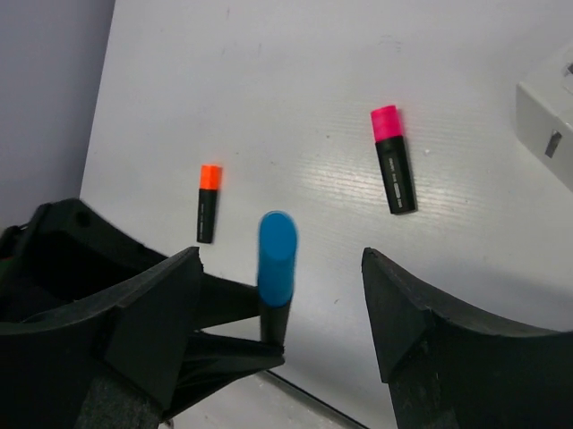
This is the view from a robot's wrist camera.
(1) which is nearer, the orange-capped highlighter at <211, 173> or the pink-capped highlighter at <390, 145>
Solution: the pink-capped highlighter
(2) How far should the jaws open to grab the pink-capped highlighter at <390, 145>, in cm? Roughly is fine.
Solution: ~3 centimetres
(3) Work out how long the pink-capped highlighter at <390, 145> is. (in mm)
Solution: ~104 millimetres
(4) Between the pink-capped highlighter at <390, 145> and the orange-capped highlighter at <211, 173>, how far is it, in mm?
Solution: ~240 millimetres
